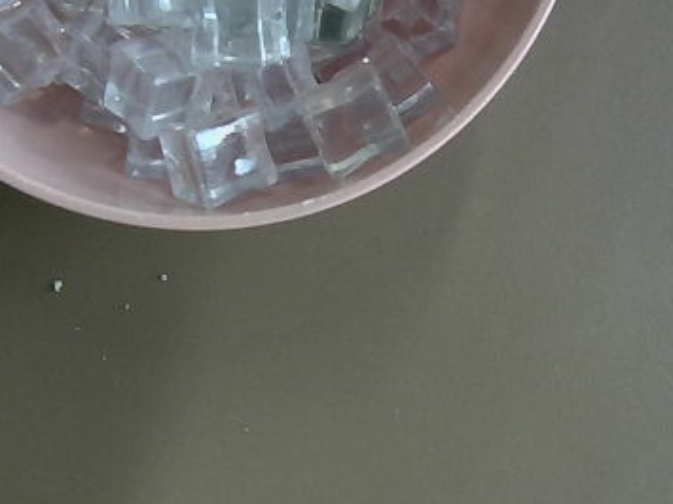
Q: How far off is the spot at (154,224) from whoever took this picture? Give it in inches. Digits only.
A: 8.5
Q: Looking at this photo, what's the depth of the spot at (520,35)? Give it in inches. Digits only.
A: 8.7
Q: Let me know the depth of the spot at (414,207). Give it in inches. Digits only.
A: 12.3
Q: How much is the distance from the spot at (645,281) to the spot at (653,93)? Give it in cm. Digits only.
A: 6.8
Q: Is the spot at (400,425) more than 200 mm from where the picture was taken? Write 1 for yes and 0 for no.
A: 1
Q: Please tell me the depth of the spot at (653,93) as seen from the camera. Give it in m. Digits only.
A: 0.314
